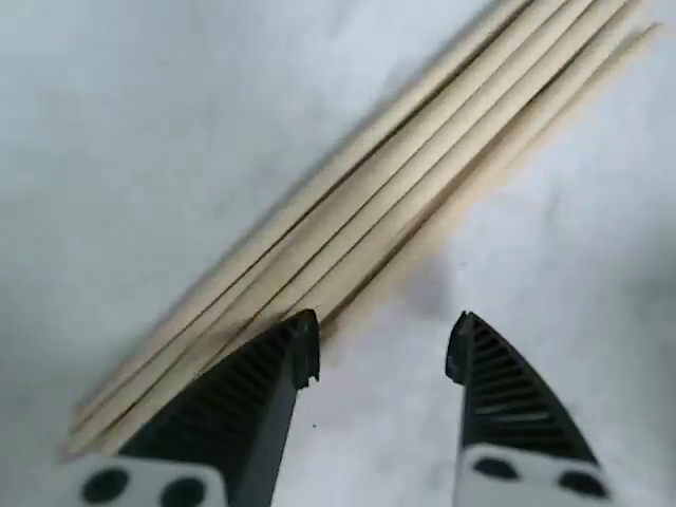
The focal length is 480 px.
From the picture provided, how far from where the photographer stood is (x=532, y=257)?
145 mm

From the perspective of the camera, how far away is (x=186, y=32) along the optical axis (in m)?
0.139

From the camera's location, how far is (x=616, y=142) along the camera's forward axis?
0.141 metres

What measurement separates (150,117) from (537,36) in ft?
0.378

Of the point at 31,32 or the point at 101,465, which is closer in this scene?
the point at 101,465

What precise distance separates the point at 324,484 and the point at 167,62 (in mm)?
136

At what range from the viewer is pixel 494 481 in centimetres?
7.5

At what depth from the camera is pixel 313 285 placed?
0.146 metres

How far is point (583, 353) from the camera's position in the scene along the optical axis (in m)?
0.146

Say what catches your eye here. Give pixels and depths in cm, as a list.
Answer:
- chopsticks (359, 222): 14.5 cm

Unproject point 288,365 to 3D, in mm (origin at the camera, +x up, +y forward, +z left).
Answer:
(-28, 113, 10)

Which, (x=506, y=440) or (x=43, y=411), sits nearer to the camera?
(x=506, y=440)

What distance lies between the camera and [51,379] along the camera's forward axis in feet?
0.483

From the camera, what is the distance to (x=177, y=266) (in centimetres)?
14.4

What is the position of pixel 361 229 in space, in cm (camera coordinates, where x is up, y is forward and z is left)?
(0.5, 14.5, -0.9)

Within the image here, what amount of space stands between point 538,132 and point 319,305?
0.083 metres

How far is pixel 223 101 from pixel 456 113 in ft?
0.226
